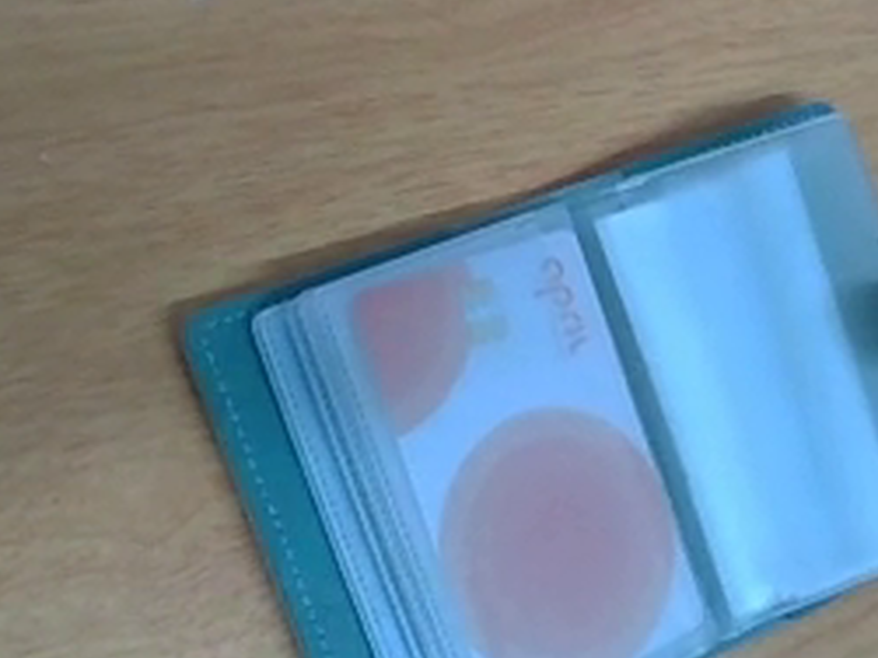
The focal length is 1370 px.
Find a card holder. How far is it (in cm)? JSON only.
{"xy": [554, 449], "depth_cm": 26.6}
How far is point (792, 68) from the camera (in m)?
0.320
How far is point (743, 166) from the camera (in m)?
0.289
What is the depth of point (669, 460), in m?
0.281
